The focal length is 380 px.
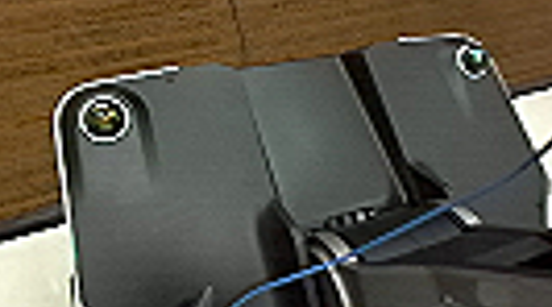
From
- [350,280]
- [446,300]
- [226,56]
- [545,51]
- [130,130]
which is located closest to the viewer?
[446,300]

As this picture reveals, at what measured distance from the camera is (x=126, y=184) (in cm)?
41.5

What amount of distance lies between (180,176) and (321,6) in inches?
24.32

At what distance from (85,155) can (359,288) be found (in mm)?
315

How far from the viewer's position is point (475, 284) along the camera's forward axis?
24.8 centimetres

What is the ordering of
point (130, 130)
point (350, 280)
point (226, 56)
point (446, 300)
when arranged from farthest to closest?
point (226, 56)
point (130, 130)
point (350, 280)
point (446, 300)

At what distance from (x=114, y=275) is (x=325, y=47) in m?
0.66

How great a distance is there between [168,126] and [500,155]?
482 millimetres

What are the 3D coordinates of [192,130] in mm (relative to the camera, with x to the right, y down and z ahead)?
(-101, -28, 452)

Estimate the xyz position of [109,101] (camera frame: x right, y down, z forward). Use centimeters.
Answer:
(-19.2, -6.0, 42.6)

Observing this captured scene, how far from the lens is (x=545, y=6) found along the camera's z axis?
3.660 feet

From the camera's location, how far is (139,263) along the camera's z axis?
39.9 centimetres

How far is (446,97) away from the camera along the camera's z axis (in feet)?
1.89

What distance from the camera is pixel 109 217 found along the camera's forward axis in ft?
1.32

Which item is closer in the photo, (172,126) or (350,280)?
(350,280)

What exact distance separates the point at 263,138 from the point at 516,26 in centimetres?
94.6

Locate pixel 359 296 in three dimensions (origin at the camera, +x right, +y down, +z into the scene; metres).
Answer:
(0.073, 0.127, 0.339)

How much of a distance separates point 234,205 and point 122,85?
0.20 m

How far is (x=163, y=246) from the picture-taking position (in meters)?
0.41

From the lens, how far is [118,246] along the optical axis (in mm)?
398

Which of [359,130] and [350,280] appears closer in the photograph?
[350,280]

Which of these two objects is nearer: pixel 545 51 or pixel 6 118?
pixel 6 118

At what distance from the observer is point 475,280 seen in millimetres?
248
